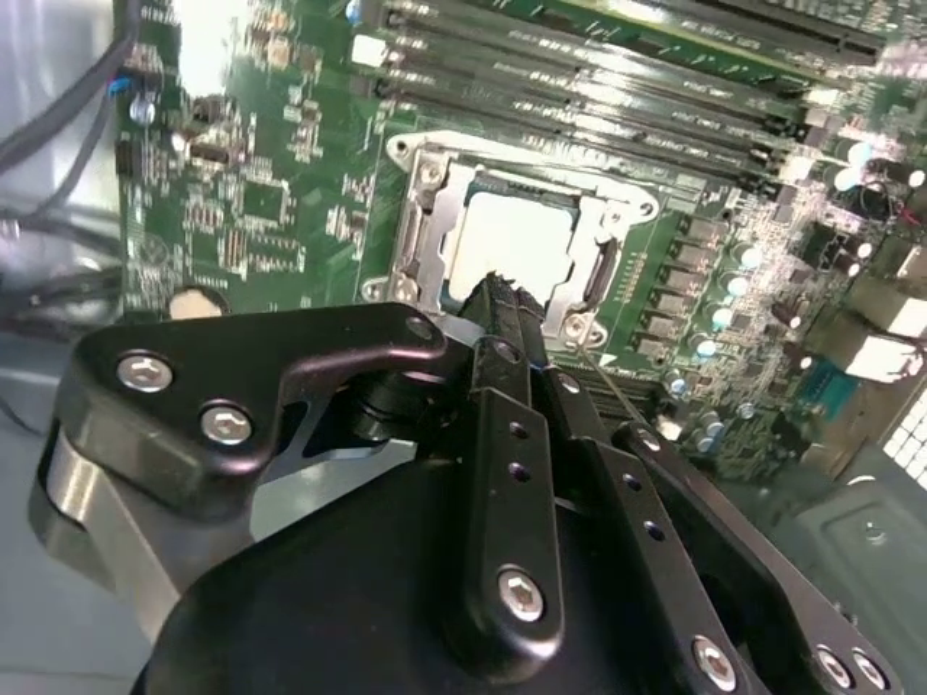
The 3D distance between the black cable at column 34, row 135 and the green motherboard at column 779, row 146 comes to 23.0 cm.
